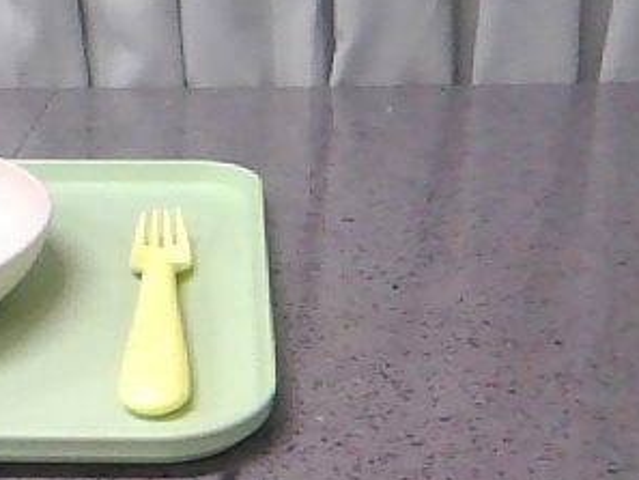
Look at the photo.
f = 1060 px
The camera is separated from point (48,140) by 24 in.
The tray near (50,414) and point (239,392) are 2 in apart.
Looking through the camera, point (78,110) is about 26 in away.
Measured from the camera, point (504,339) is 15 in away.
The distance between the lens and the tray near (50,414) is 12 in.
